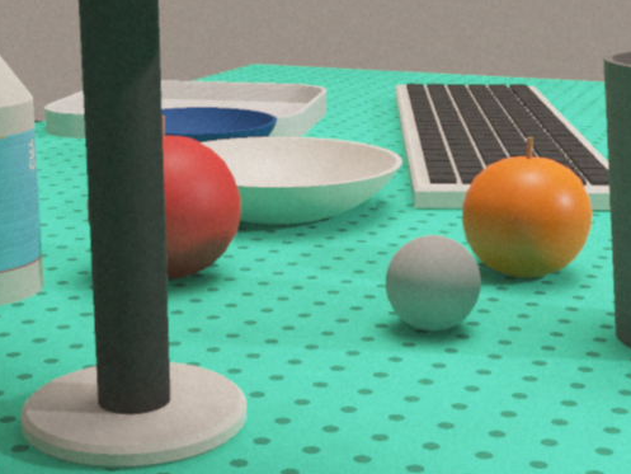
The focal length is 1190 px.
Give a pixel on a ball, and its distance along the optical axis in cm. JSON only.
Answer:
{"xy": [433, 282], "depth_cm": 47.8}

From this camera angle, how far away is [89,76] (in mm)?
369

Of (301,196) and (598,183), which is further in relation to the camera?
(598,183)

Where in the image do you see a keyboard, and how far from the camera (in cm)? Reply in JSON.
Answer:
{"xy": [484, 136], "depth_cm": 84.3}

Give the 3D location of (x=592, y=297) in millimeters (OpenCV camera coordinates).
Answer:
(126, 28, 544)

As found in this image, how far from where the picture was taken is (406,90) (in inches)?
42.53

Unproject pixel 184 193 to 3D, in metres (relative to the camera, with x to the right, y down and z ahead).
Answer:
(-0.059, -0.019, 0.535)

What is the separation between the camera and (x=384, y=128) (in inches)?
38.15

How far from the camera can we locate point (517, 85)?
3.583 feet

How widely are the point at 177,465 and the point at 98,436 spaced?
0.027 m

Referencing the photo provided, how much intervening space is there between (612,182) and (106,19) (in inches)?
8.57

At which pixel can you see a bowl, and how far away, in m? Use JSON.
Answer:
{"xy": [300, 170], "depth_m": 0.750}

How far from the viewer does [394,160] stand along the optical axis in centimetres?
70.0

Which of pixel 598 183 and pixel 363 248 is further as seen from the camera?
pixel 598 183

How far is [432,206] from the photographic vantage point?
2.301 ft

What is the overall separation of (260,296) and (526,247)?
0.406 ft

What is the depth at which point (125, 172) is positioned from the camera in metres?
0.374

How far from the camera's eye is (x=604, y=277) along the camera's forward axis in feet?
1.885

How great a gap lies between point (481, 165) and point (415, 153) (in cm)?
6.7
